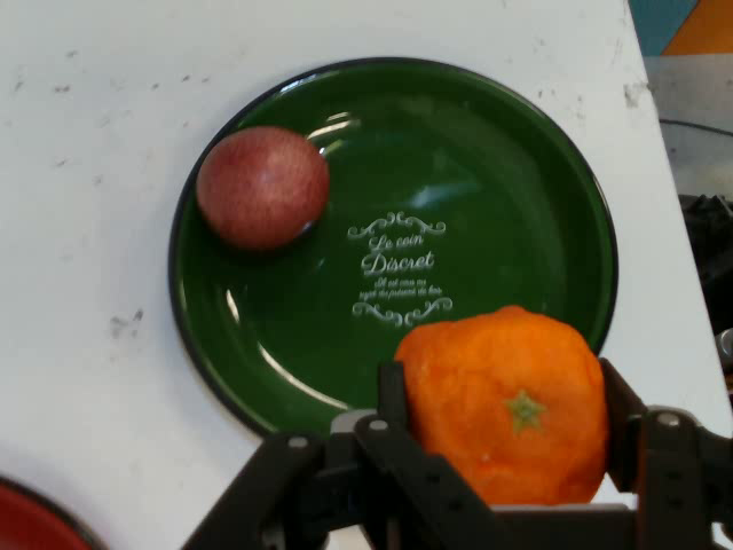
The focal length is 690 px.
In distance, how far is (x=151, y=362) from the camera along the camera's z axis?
1.191 feet

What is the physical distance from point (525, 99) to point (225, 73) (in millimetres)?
177

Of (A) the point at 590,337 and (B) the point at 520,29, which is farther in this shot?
(B) the point at 520,29

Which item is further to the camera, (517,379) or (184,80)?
(184,80)

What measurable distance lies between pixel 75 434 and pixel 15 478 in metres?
0.034

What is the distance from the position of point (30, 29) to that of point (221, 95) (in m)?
0.128

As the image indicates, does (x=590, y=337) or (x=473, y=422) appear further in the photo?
(x=590, y=337)

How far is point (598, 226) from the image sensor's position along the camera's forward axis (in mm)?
358

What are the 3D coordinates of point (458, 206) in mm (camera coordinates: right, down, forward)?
(51, -38, 389)

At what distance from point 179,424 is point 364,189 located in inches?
6.32

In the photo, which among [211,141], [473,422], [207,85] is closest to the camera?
[473,422]

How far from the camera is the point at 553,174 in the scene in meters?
0.376

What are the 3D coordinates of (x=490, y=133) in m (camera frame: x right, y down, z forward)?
(0.070, -0.079, 0.391)

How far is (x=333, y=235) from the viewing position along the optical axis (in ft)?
1.257

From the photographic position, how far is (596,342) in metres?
0.337

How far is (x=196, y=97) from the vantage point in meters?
0.412

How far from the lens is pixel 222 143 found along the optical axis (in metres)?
0.345

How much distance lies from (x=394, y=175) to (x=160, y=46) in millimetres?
165

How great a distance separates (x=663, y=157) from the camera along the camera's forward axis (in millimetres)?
401

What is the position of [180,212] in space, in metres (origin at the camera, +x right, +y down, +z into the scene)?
(-0.095, -0.031, 0.354)

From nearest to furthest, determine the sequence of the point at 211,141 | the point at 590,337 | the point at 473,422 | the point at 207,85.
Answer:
1. the point at 473,422
2. the point at 590,337
3. the point at 211,141
4. the point at 207,85

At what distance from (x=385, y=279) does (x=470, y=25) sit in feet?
0.565

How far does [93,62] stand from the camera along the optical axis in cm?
42.0
